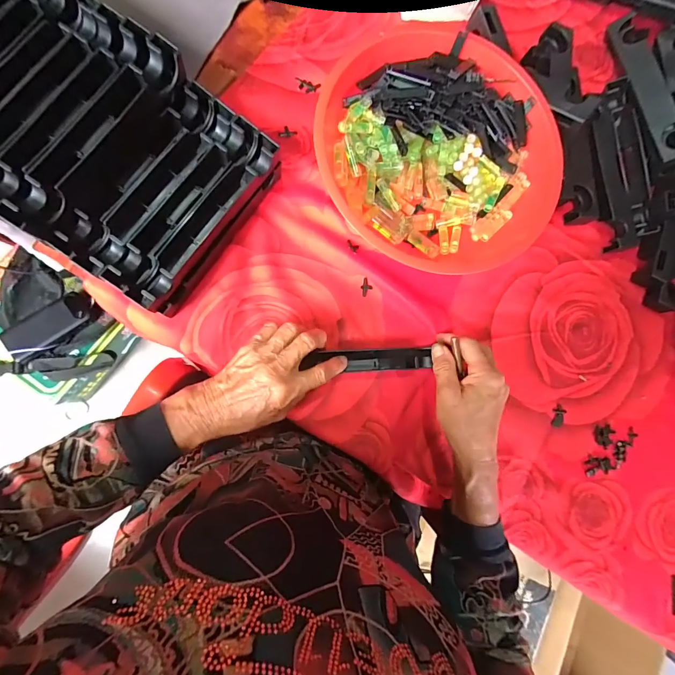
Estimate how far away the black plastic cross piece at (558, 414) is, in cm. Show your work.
Edge pixels: (560, 404), (556, 428)
Real size ≈ 2.9 cm
Size in the image = sqrt((560 - 556)^2 + (428 - 404)^2) = 24 px
Focal length ≈ 360 px
Distance from the camera = focal length * real size / size in the image = 360 * 2.9 / 24 = 43.5 cm
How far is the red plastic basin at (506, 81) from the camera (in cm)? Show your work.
Edge pixels: (313, 148), (562, 148)
Real size ≈ 26.2 cm
Size in the image = 562 - 313 = 249 px
Distance from the camera = focal length * real size / size in the image = 360 * 26.2 / 249 = 37.9 cm
